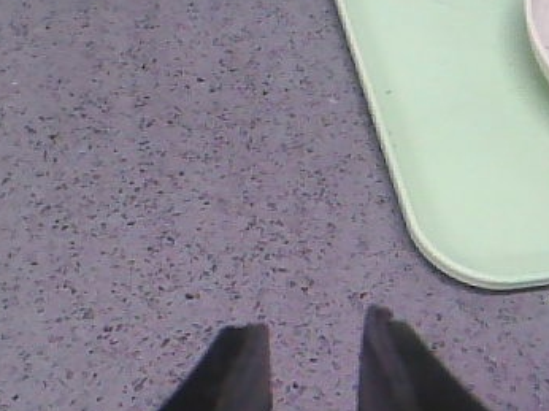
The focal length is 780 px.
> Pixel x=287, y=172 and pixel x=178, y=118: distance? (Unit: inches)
2.3 in
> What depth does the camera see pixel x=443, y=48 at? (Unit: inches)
15.4 in
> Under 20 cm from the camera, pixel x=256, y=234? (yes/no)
No
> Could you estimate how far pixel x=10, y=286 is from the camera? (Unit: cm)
30.0 cm
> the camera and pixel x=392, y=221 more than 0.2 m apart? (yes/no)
Yes
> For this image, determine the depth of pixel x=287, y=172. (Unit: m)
0.340 m
